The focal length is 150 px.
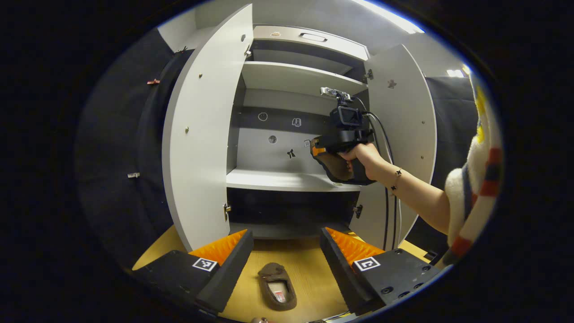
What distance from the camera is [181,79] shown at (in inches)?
4.52

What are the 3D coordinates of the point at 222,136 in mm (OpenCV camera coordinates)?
(-163, -79, 333)

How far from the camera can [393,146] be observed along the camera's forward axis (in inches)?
12.68

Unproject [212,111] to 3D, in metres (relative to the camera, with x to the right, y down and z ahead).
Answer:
(-0.150, -0.121, 0.246)

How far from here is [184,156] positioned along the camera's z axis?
16.7 centimetres

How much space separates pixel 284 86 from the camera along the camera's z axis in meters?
0.59

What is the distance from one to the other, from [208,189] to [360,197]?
463 mm

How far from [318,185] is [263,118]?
44.5 centimetres

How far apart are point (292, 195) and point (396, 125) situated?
56.0cm

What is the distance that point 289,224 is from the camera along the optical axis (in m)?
0.49

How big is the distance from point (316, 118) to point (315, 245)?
670 mm

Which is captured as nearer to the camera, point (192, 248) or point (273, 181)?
point (192, 248)

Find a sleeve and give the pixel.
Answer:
(471, 179)

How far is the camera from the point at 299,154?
0.69 meters

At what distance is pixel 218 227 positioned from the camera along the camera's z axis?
0.997ft

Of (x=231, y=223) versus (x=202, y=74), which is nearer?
(x=202, y=74)

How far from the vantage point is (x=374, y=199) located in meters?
0.38

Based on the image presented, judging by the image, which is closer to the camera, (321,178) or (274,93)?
(321,178)
